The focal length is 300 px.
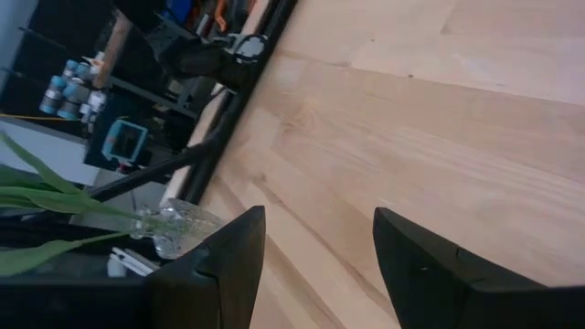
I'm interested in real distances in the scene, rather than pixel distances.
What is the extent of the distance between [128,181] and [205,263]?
0.492m

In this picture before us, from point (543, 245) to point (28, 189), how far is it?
428mm

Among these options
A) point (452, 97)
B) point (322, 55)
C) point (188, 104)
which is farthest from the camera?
point (188, 104)

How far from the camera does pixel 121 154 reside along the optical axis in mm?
2314

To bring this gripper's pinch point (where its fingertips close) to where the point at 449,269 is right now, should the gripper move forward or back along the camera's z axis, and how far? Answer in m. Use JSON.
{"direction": "back", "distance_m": 0.046}

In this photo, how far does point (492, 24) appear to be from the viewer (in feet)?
0.819

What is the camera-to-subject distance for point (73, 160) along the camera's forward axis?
456.9 centimetres

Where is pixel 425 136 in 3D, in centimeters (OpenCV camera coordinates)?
(11.8, -2.6, 26.5)

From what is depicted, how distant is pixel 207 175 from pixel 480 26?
1.529 ft

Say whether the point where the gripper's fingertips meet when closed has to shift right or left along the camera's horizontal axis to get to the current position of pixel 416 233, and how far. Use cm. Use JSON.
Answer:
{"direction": "right", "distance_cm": 2.4}

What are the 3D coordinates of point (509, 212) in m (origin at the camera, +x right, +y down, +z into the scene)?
(0.149, 0.032, 0.202)

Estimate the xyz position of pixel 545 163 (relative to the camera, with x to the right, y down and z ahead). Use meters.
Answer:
(0.168, -0.002, 0.196)

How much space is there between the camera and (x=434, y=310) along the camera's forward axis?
6.8cm

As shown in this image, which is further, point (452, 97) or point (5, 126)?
point (5, 126)

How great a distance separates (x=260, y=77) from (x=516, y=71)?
40.0 cm

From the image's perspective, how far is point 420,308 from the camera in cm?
7.4

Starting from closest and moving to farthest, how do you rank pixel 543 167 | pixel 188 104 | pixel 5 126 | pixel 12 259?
1. pixel 543 167
2. pixel 12 259
3. pixel 188 104
4. pixel 5 126

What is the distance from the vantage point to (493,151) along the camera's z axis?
0.723 feet

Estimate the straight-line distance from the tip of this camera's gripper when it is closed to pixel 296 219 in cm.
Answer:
25.0

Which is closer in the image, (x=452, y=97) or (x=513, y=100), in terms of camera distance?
(x=513, y=100)

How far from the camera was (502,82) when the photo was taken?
0.755 feet

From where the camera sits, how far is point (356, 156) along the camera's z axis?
316 millimetres

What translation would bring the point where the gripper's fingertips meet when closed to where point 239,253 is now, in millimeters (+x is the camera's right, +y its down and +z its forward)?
(-23, 2, -40)

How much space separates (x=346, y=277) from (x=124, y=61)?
2.863 metres

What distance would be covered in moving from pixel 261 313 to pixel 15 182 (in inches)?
11.30

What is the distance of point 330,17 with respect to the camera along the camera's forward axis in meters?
0.430

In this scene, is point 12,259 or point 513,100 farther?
point 12,259
